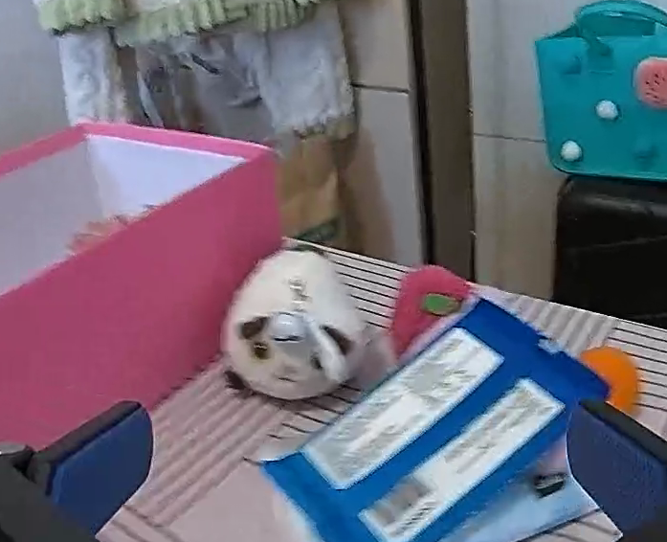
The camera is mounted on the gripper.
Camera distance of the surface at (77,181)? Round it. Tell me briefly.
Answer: Its depth is about 53 centimeters.
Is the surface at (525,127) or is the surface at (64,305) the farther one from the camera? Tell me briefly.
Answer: the surface at (525,127)
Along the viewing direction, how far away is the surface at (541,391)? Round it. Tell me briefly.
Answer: Maybe 28 centimeters.
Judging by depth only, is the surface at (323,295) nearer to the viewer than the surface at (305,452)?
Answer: No
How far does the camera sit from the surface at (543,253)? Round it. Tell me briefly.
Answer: It's roughly 118 centimeters from the lens.
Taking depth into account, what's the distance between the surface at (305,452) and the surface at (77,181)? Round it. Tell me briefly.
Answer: My estimate is 34 centimeters.
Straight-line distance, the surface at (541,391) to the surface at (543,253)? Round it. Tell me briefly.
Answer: The distance is about 95 centimeters.
